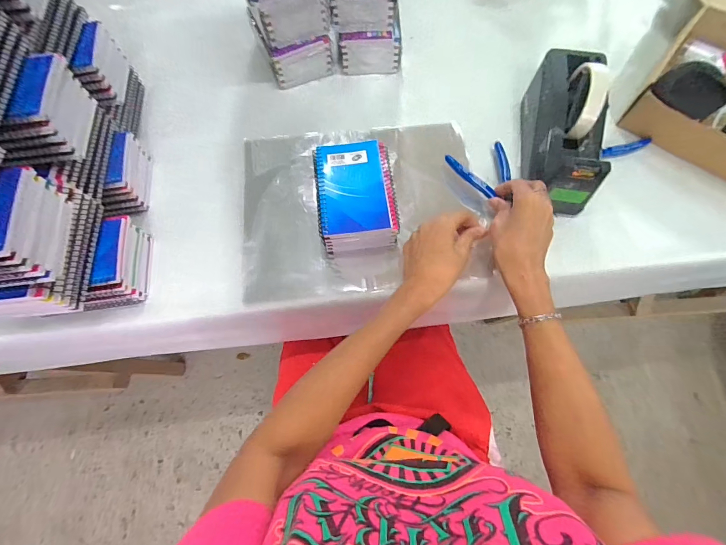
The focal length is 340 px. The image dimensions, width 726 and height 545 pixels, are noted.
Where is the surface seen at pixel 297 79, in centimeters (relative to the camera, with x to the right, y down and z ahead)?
(-10.5, -30.7, 54.6)

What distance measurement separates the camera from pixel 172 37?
571 mm

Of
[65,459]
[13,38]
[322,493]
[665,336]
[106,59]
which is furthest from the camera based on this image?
[665,336]

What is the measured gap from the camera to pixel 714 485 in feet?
3.34

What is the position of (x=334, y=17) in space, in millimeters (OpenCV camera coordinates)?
(-41, -365, 493)

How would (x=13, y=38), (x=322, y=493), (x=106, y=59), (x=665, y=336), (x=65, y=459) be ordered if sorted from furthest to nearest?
(x=665, y=336), (x=65, y=459), (x=106, y=59), (x=13, y=38), (x=322, y=493)

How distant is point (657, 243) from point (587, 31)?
1.276 feet

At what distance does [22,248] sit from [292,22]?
0.42 metres

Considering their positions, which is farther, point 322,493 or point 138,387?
point 138,387

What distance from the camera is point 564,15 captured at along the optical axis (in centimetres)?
61.4

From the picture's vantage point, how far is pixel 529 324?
14.19 inches

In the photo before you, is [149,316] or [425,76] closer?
[149,316]

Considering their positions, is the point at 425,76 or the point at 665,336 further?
the point at 665,336

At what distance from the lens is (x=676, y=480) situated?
1.02 m

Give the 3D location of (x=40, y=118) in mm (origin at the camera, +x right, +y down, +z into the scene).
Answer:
(-306, -146, 326)

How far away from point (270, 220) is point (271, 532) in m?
0.35

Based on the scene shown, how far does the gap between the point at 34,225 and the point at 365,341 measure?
320 millimetres

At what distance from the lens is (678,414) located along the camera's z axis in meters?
1.06

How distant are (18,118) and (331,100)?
37.6cm

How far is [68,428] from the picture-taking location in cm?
105.4

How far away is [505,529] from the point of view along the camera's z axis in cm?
21.9

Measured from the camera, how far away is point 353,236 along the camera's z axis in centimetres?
45.2

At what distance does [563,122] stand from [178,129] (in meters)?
0.54
